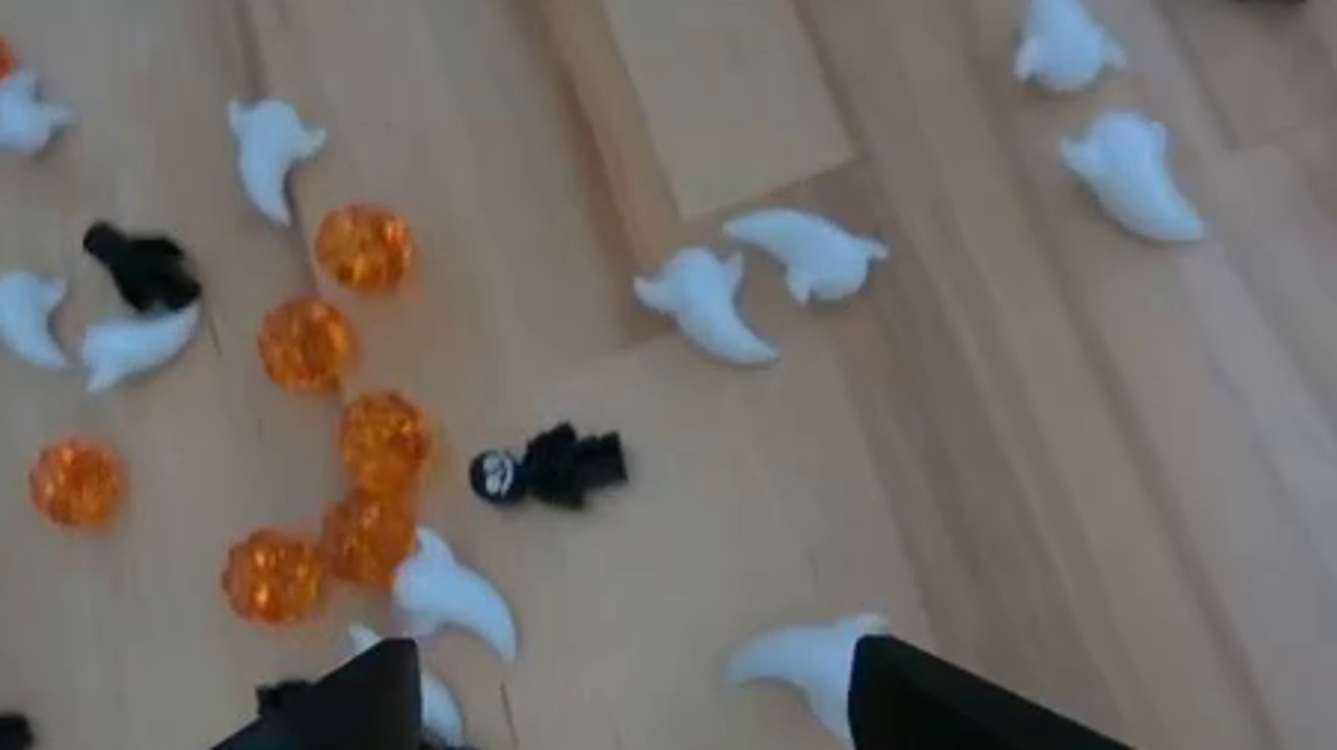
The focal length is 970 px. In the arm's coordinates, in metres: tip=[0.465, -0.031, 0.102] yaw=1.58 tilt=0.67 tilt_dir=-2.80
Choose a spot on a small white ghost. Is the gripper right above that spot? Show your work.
Small white ghost: at (1116, 158)
Spot straight below the gripper: (711, 727)
Gap right in the image ~ 0.091 m
Gap up in the image ~ 0.114 m
Image right, in the arm's axes = (cos(yaw), sin(yaw)) = (cos(1.58), sin(1.58)) = (-0.009, 1.000)
Image up, in the arm's axes = (-sin(yaw), cos(yaw)) = (-1.000, -0.009)
Move = gap right * image right + gap up * image up = 0.091 * (-0.009, 1.000) + 0.114 * (-1.000, -0.009) = (-0.115, 0.090) m
Target = tip + move = (0.465, -0.031) + (-0.115, 0.090) = (0.350, 0.059) m
Length of the move = sqrt((-0.115)**2 + 0.090**2) = 0.146 m
Lined up (within 0.02 m)? 0.146 >= 0.02, so no
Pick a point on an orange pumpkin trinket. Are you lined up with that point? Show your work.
Orange pumpkin trinket: at (366, 244)
Spot straight below the gripper: (711, 727)
Gap right in the image ~ -0.077 m
Gap up in the image ~ 0.117 m
Image right, in the arm's axes = (cos(yaw), sin(yaw)) = (cos(1.58), sin(1.58)) = (-0.009, 1.000)
Image up, in the arm's axes = (-sin(yaw), cos(yaw)) = (-1.000, -0.009)
Move = gap right * image right + gap up * image up = -0.077 * (-0.009, 1.000) + 0.117 * (-1.000, -0.009) = (-0.116, -0.078) m
Target = tip + move = (0.465, -0.031) + (-0.116, -0.078) = (0.349, -0.109) m
Length of the move = sqrt((-0.116)**2 + (-0.078)**2) = 0.140 m
Lined up (within 0.02 m)? 0.140 >= 0.02, so no
